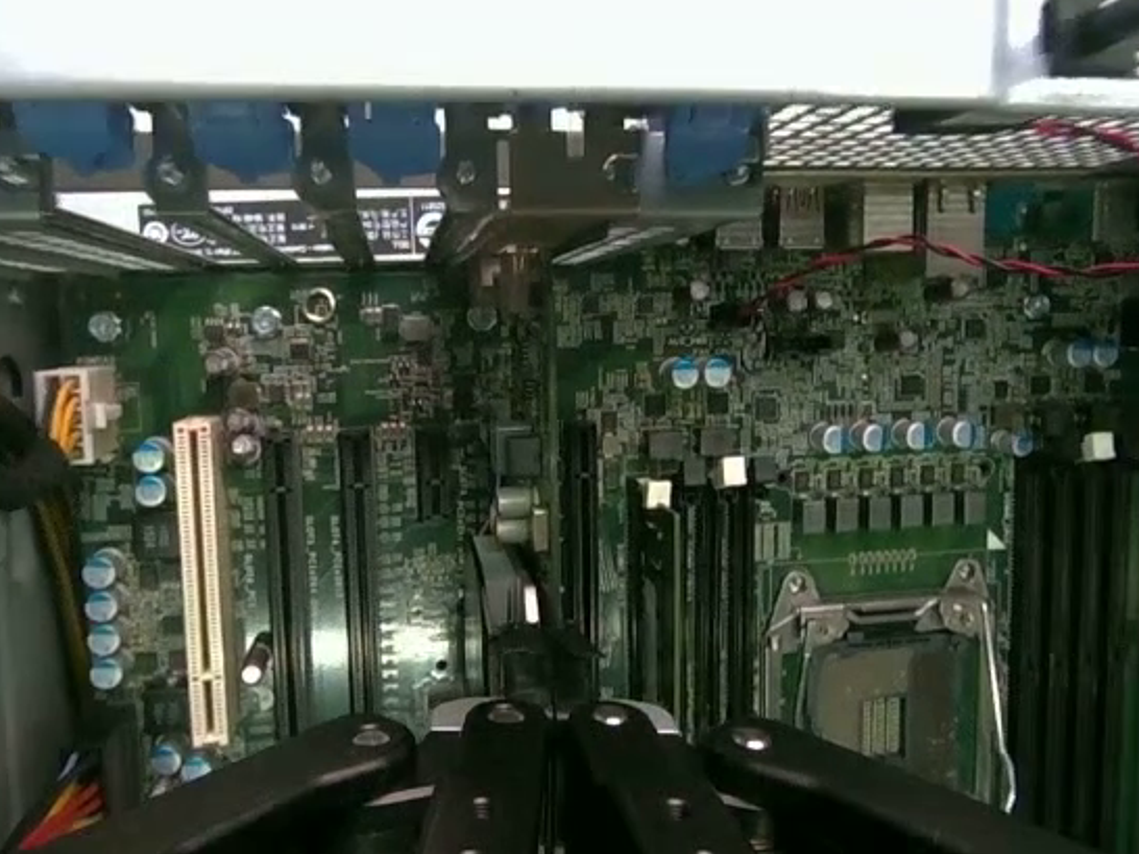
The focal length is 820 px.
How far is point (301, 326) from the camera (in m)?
0.223
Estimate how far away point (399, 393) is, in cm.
22.7
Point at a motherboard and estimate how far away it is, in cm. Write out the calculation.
Pixel: (741, 449)
Edges: (84, 483), (1012, 492)
Apparent size = sqrt((1012 - 84)^2 + (492 - 483)^2) = 928 px
Physical size: about 27.2 cm
Distance = focal length * physical size / apparent size = 820 * 27.2 / 928 = 24.0 cm
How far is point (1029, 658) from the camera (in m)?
0.257
